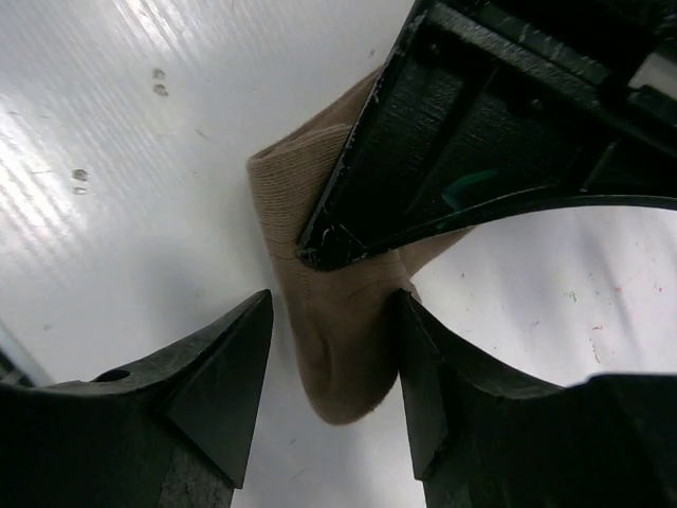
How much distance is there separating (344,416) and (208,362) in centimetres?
7.5

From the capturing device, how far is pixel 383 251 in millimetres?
135

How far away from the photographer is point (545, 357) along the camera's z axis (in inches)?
8.93

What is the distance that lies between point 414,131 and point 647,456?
0.097m

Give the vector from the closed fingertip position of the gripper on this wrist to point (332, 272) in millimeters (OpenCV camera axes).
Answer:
(0, -11, -8)

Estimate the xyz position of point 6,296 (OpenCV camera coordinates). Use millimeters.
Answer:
(-108, 14, 131)

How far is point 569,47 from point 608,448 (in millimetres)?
92

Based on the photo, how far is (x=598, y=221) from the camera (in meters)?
0.234

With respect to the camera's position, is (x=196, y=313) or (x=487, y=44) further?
(x=196, y=313)

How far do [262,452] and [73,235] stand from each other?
108 mm

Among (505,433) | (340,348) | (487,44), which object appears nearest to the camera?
(505,433)

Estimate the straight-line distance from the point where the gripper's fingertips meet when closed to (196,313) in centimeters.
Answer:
5.1

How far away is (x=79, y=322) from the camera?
13.9 centimetres

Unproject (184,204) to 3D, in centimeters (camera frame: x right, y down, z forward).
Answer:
(-5.8, -1.7, 14.9)

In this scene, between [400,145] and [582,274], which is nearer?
[400,145]

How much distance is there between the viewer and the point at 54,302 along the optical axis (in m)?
0.136

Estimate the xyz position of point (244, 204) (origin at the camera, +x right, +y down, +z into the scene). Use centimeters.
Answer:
(-3.9, -1.8, 15.7)

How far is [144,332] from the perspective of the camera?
0.147m

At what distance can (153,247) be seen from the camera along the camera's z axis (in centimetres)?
14.6

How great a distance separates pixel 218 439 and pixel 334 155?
0.281 feet

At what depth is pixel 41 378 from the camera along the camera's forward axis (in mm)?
136

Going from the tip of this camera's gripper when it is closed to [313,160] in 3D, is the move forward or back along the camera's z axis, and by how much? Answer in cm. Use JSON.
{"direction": "back", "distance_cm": 1.9}

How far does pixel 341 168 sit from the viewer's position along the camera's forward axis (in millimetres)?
123

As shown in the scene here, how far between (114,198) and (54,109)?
0.106 feet

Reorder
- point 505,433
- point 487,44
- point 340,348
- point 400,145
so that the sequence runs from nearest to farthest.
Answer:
1. point 505,433
2. point 487,44
3. point 400,145
4. point 340,348

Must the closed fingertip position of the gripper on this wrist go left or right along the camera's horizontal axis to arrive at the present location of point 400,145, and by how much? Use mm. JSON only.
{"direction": "right", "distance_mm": 20}

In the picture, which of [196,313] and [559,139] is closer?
[559,139]
